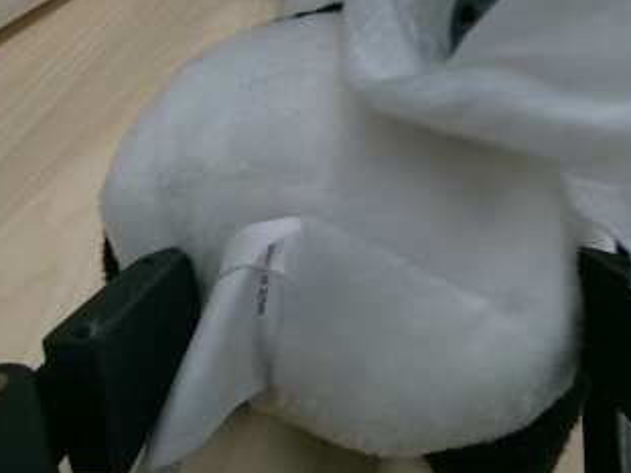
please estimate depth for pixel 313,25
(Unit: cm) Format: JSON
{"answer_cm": 9.2}
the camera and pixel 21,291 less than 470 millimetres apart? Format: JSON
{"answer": true}
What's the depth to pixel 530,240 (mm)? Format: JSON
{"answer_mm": 74}
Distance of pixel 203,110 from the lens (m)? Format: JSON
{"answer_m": 0.089}
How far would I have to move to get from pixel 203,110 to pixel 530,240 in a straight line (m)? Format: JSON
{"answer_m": 0.066}
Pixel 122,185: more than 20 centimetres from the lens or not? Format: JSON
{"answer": false}
